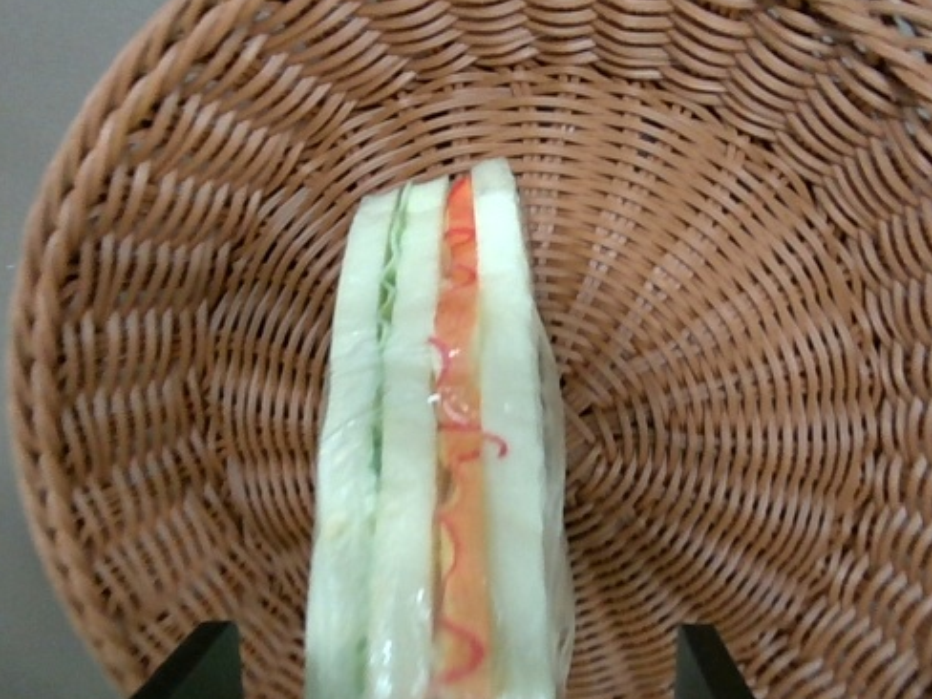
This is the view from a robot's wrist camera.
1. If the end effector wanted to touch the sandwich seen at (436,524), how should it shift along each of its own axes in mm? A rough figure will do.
The sandwich seen at (436,524) is 5 millimetres to the left, 28 millimetres up and 8 millimetres back.
